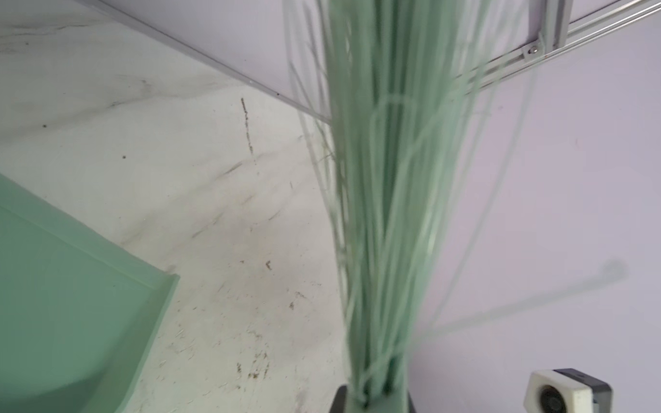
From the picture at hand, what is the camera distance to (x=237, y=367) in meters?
0.319

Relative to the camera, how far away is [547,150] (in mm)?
527

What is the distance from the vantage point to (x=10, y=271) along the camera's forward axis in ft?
0.722

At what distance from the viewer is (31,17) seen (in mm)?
272

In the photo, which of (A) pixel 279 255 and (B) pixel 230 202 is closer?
(B) pixel 230 202

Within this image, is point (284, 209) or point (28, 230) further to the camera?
point (284, 209)

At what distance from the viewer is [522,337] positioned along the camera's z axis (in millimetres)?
532

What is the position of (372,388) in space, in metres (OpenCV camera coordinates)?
(0.009, 0.036, 0.067)

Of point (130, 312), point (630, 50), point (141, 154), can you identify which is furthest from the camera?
point (630, 50)

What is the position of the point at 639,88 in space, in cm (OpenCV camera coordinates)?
(48.4, -17.4, 45.8)

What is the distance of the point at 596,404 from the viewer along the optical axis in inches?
7.20

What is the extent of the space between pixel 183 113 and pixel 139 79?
4.3 cm

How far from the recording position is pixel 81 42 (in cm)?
29.5

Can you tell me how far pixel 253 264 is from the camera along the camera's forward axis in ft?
1.222

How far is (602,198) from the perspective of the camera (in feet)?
1.565

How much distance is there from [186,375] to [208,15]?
1.102ft

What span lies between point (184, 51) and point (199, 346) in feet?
0.934

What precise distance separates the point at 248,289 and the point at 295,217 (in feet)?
0.411

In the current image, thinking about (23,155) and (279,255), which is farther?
(279,255)

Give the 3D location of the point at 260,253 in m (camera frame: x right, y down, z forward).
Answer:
(-0.077, 0.051, 0.385)

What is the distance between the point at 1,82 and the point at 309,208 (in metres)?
0.312

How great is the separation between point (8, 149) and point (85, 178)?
0.041m

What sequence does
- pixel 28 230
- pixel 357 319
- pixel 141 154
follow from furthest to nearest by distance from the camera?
pixel 141 154
pixel 28 230
pixel 357 319
